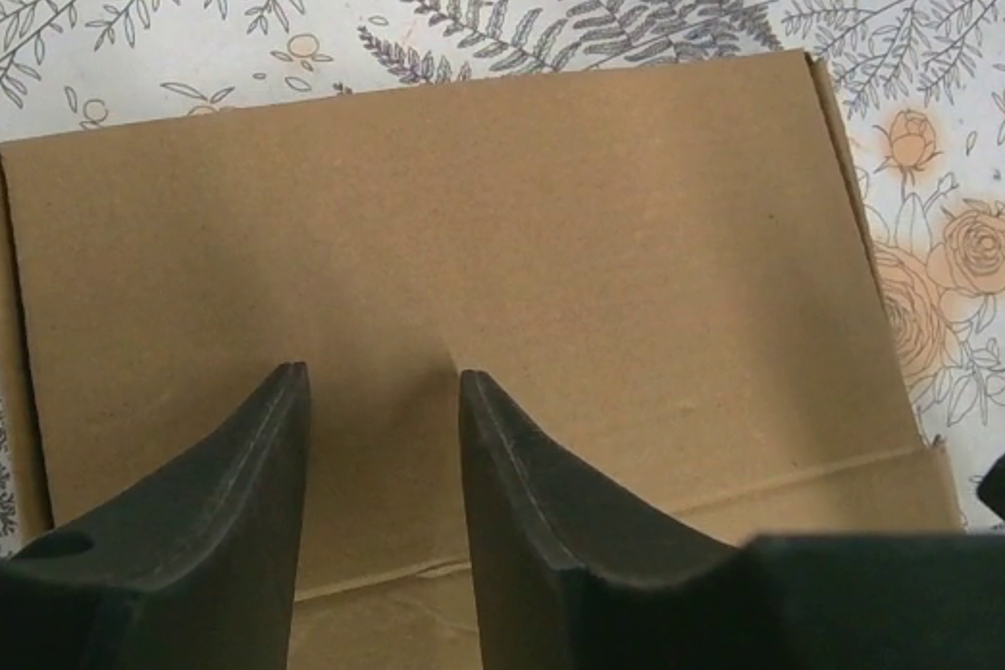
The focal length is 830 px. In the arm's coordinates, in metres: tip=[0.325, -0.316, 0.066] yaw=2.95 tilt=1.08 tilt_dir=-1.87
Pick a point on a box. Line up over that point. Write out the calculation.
Box: at (580, 233)
Going straight down, the gripper lands at: (381, 389)
Error right in the picture ≈ 0.040 m
Error up in the picture ≈ 0.031 m
Picture right, in the arm's axes = (cos(yaw), sin(yaw)) = (cos(2.95), sin(2.95)) = (-0.982, 0.190)
Picture up, in the arm's axes = (-sin(yaw), cos(yaw)) = (-0.190, -0.982)
Move = error right × picture right + error up × picture up = 0.040 × (-0.982, 0.190) + 0.031 × (-0.190, -0.982) = (-0.045, -0.023) m
Target = tip + move = (0.325, -0.316) + (-0.045, -0.023) = (0.280, -0.339) m
Length of the move = √((-0.045)² + (-0.023)²) = 0.051 m
Lined up to begin with (within 0.02 m)? 0.051 ≥ 0.02, so no
